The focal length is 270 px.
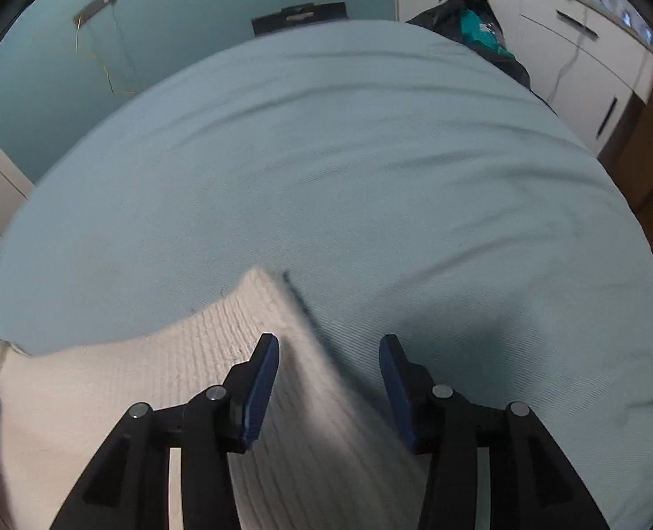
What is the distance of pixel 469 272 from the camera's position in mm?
168

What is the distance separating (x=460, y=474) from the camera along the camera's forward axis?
0.132ft

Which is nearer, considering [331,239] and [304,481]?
[304,481]

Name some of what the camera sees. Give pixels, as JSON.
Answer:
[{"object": "garment", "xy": [151, 378]}, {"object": "dark bag", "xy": [473, 22]}]

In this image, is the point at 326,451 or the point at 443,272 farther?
the point at 443,272

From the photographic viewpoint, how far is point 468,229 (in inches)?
7.27

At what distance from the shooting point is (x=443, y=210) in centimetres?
19.5

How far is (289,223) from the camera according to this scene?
205mm

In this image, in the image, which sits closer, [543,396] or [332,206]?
[543,396]

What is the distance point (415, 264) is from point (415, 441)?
13.3 cm

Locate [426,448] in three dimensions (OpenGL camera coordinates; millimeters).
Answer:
(29, -53, -60)

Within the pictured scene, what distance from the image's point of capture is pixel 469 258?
6.83 inches

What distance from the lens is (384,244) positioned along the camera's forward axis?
0.614 feet

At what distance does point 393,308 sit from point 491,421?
0.105 m

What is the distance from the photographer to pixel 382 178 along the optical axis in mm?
216

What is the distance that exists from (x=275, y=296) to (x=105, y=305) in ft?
0.600

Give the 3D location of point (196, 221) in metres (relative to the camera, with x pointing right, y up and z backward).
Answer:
(-0.118, 0.040, -0.220)

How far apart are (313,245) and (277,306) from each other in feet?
0.178
